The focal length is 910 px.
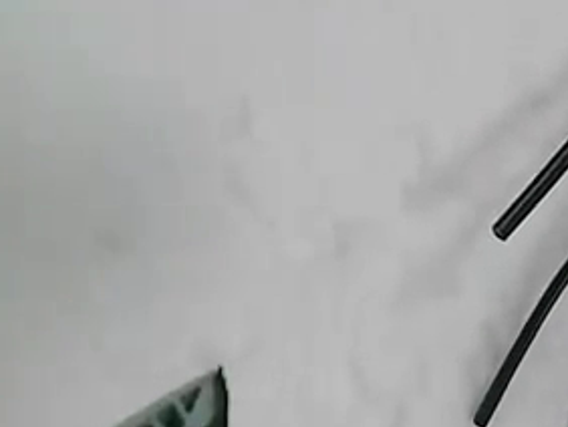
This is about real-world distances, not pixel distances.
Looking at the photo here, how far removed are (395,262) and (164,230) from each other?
6.1cm

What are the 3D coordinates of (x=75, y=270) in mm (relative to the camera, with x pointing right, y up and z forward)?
(-56, -15, 244)

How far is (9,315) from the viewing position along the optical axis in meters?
0.246

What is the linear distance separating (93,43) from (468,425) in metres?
0.140

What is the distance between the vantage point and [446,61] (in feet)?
0.775

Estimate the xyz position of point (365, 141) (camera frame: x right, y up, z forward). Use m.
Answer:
(0.021, 0.018, 0.238)

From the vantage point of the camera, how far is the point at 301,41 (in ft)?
0.790

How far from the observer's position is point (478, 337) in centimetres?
23.2

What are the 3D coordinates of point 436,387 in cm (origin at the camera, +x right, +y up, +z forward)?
(3.9, -4.4, 23.3)

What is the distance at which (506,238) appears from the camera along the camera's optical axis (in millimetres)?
228

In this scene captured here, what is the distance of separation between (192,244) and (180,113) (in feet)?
0.115

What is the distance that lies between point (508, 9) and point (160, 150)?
0.318 feet

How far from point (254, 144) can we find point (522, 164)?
0.069m

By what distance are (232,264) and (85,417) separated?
0.057 meters

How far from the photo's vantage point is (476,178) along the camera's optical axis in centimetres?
23.4

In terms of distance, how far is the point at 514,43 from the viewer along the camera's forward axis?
234 mm

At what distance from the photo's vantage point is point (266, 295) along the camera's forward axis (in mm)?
238

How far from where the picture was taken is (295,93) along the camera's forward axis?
0.240 m
